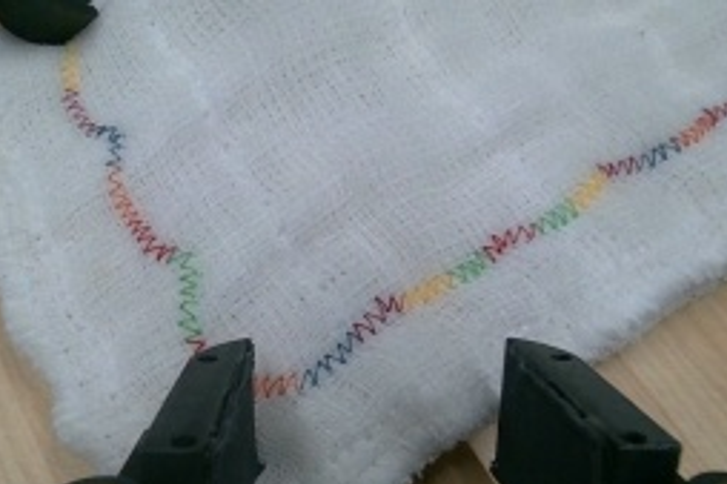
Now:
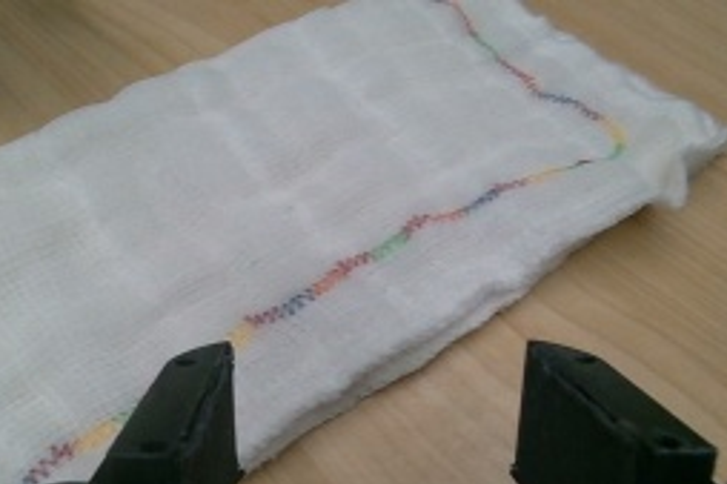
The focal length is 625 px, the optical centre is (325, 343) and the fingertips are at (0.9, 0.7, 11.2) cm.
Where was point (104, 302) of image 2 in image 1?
[425, 125]
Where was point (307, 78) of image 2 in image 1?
out of view
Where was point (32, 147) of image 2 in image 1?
out of view
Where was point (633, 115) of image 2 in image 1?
out of view
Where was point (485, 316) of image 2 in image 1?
out of view
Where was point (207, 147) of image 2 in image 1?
out of view
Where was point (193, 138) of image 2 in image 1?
out of view
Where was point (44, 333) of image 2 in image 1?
[356, 156]
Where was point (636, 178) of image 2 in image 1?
out of view
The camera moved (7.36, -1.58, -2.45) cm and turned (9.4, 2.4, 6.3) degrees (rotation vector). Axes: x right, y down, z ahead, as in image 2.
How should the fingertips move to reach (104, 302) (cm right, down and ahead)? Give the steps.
Same point in image 1: (425, 125)
Lens distortion: small
Corrected for the turn = (425, 125) rotated by (-9.4, -2.4, -6.3) degrees = (377, 228)
Shift in x = 377 - 104 = 273 px
Pixels from centre = 377 - 325 = 52 px
Depth = (focal length * move right - pixels from centre * move ahead) / shift = (625 * 7.36 - 52 * (-2.45)) / 273 = (4600 - (-127.4)) / 273 = 4727.4 / 273 = 17.3 cm
Right of the camera = (x - centre x) * depth / focal length = (104 - 325) * 17.3 / 625 = -6.1 cm
Down from the camera = (y - centre y) * depth / focal length = (302 - 343) * 17.3 / 625 = -1.1 cm
Offset = (right, down, depth) - fingertips = (-6.1, -1.1, 17.3) - (0.9, 0.7, 11.2) = (-7.0, -1.8, 6.1) cm
Is that point where the fingertips would close? no
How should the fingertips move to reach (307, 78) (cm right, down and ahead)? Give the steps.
Same point in image 1: out of view, so can't triangulate
Depth ~ 21.2 cm
Right of the camera = (x - centre x) * depth / focal length = (307 - 325) * 21.2 / 625 = -0.6 cm
Down from the camera = (y - centre y) * depth / focal length = (78 - 343) * 21.2 / 625 = -9.0 cm
Offset = (right, down, depth) - fingertips = (-0.6, -9.0, 21.2) - (0.9, 0.7, 11.2) = (-1.5, -9.7, 10.0) cm
Is that point where the fingertips would close? no
